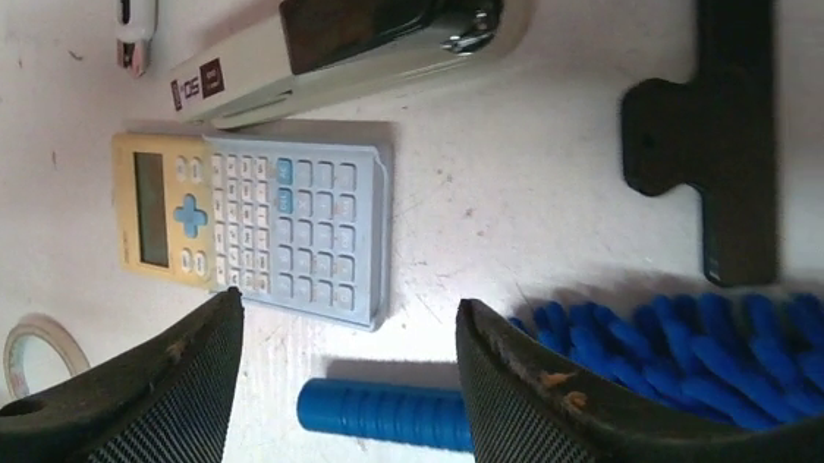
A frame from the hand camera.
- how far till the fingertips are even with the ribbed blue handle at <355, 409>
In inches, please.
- 0.9 in
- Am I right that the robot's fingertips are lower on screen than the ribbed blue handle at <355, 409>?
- No
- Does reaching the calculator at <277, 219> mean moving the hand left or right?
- Left
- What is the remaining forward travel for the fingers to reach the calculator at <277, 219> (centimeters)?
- 9.1 cm
